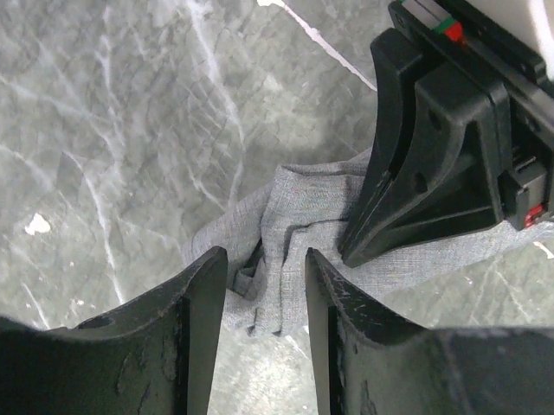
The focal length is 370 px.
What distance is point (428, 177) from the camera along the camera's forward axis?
0.138 metres

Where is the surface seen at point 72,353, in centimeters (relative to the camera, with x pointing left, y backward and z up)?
(2.4, -4.3, -1.7)

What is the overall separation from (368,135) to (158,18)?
0.439 ft

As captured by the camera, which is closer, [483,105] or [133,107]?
[483,105]

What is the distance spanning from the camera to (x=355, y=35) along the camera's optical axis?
0.708 ft

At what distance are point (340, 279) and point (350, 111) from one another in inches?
5.48

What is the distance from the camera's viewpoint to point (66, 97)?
0.199 meters

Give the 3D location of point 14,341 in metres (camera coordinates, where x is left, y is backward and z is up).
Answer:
(0.025, -0.036, -0.013)

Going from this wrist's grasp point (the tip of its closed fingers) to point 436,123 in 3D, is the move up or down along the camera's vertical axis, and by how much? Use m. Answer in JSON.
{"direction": "up", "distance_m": 0.045}

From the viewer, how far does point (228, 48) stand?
0.681ft

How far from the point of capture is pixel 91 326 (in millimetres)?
72

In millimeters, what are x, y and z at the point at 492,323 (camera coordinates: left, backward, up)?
(-145, -247, -78)

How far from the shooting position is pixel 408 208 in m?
0.158

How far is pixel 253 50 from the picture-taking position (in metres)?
0.209

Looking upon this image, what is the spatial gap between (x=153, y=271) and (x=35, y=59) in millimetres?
129

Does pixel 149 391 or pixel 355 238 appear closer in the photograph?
pixel 149 391

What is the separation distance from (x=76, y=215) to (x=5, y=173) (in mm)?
42

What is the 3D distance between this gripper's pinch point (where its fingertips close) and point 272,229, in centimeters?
4.5

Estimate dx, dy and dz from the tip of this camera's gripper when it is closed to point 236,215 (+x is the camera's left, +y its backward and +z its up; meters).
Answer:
(0.016, -0.045, 0.014)

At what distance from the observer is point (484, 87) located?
0.105 metres

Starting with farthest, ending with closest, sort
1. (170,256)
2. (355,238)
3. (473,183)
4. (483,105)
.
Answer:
1. (170,256)
2. (355,238)
3. (473,183)
4. (483,105)

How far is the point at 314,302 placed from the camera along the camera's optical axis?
0.110 metres

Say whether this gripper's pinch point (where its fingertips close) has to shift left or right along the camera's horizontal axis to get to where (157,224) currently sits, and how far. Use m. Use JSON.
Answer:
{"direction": "left", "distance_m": 0.063}

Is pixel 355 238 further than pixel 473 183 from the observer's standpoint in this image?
Yes

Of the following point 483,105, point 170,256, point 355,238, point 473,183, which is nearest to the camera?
point 483,105

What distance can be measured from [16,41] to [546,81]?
0.235 metres

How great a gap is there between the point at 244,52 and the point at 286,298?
13.8cm
